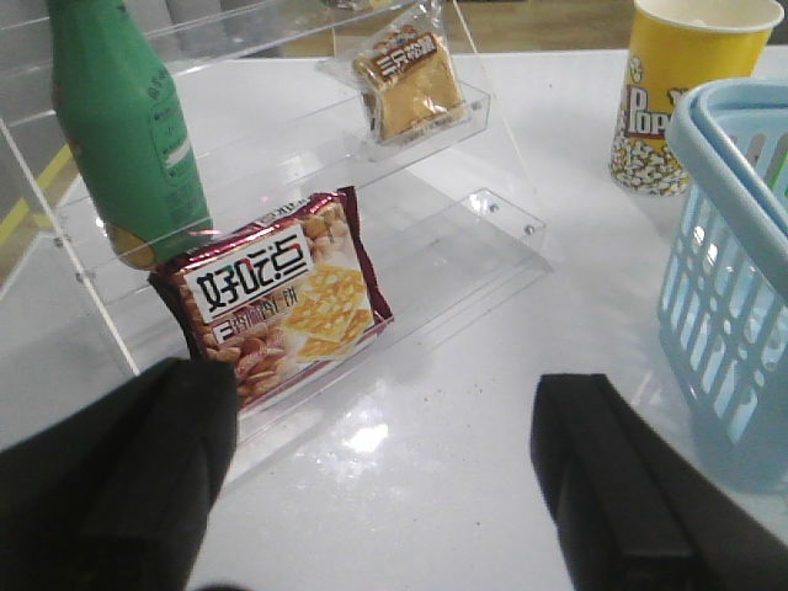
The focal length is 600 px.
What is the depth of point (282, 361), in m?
0.414
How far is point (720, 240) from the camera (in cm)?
35.6
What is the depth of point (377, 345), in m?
0.476
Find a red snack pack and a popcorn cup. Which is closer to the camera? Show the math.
Red snack pack: pixel (277, 301), depth ≈ 39.7 cm
Popcorn cup: pixel (687, 43), depth ≈ 49.8 cm
Compare the depths: 39.7 < 49.8
Closer to the camera: red snack pack
